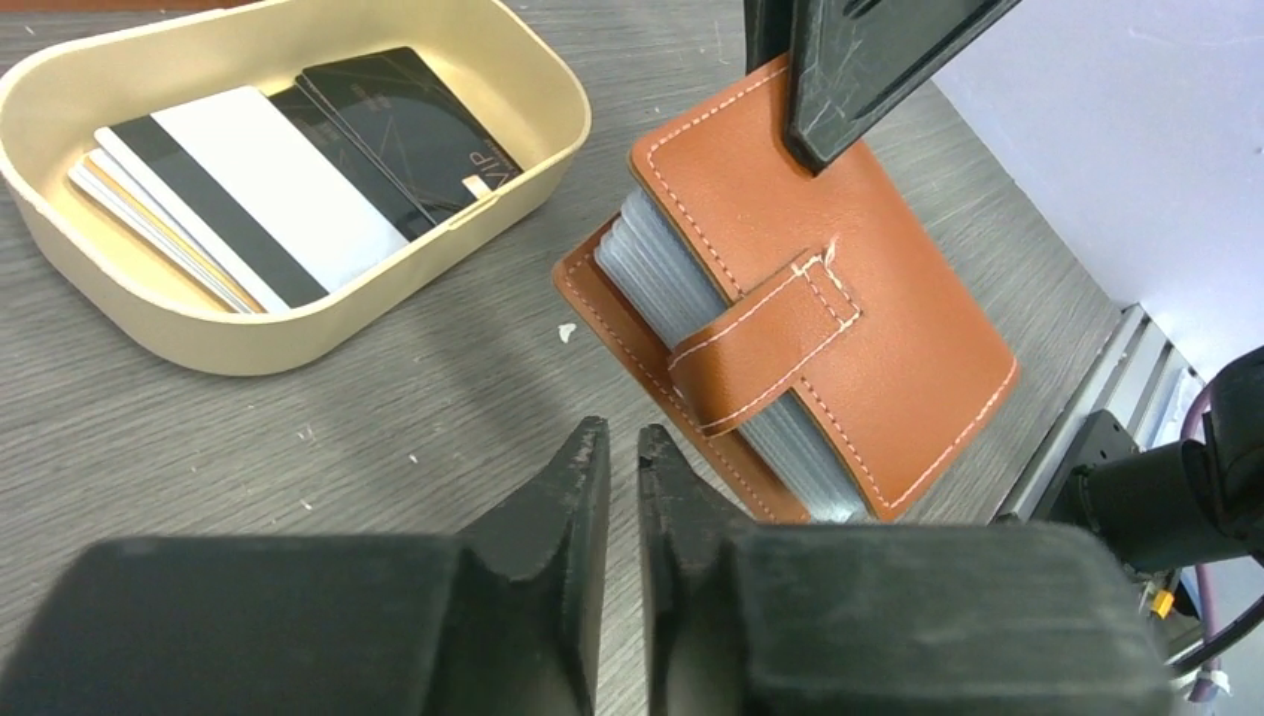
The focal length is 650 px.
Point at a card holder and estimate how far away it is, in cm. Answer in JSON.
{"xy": [853, 328], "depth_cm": 14.6}
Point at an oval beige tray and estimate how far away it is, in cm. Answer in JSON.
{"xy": [99, 81], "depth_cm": 18.7}
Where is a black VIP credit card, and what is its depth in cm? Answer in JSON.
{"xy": [379, 93], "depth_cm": 25.9}
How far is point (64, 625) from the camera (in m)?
0.031
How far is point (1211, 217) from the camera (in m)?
0.519
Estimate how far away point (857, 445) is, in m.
0.142
